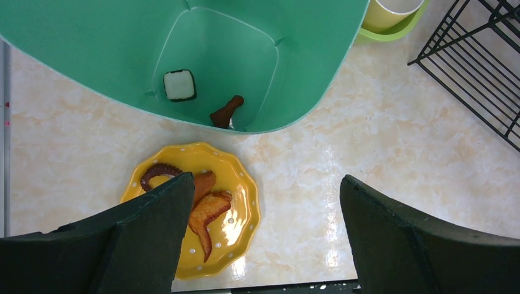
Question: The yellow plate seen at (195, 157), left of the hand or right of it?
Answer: left

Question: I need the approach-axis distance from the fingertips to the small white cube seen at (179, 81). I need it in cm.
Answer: 23.1 cm

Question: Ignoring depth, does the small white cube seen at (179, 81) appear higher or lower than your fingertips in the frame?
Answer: higher

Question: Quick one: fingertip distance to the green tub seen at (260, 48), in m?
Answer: 0.317 m

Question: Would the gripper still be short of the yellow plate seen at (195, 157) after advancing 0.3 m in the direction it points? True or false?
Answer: false

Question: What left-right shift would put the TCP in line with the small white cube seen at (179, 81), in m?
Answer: 0.121 m to the left

